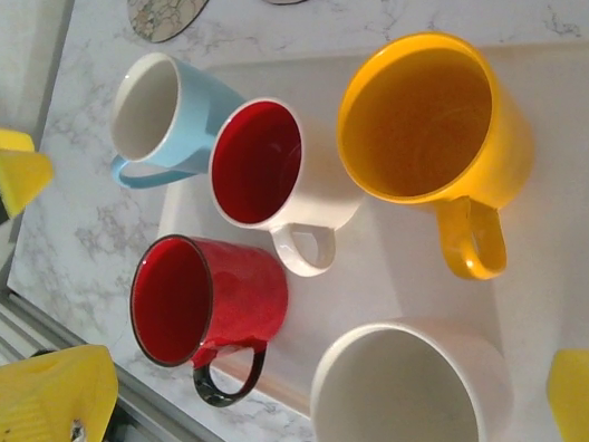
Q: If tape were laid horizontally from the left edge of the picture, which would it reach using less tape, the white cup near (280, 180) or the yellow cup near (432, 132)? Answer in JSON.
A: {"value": "the white cup"}
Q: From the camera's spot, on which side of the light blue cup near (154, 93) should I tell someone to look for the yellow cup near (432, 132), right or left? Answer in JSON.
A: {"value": "right"}
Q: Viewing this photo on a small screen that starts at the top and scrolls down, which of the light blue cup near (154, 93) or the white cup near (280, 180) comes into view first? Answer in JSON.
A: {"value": "the light blue cup"}
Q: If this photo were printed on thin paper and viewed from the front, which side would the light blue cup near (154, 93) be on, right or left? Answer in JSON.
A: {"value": "left"}
